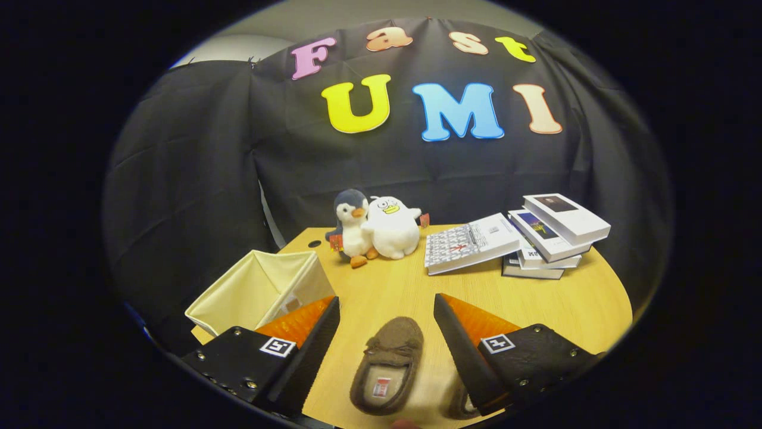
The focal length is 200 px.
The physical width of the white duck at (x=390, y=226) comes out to 161 mm.
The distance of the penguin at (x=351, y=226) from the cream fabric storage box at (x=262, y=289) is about 317 mm.
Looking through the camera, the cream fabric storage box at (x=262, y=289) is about 388 mm away.
